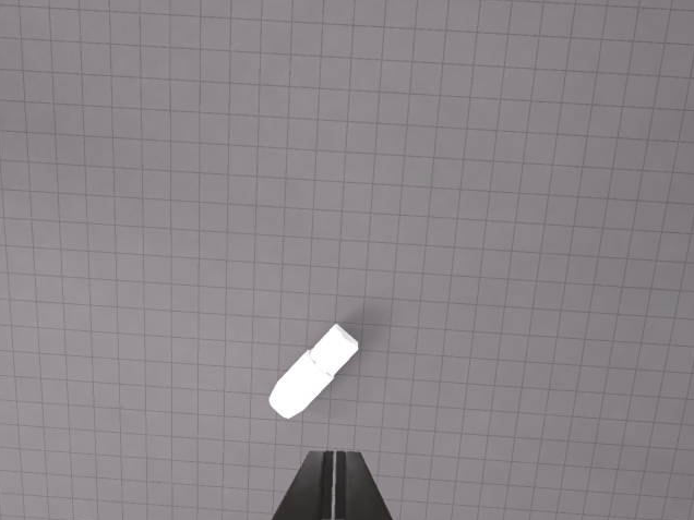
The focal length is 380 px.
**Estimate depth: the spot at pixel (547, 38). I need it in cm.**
13.7cm.

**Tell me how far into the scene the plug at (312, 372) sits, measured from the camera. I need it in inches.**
5.7in.

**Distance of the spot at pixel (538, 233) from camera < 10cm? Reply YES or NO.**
NO.

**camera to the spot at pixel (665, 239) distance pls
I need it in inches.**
5.7in.

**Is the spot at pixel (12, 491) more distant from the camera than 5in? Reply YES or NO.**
YES.

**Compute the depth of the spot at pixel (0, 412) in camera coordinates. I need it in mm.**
163mm.

